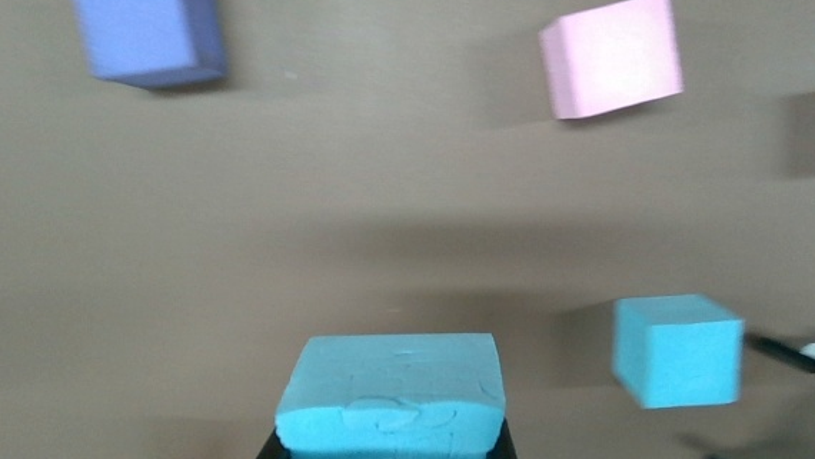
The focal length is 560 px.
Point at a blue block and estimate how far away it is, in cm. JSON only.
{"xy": [675, 343], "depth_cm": 34.6}
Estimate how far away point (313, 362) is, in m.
0.167
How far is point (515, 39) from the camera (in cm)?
37.5
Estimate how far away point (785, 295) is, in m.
0.415
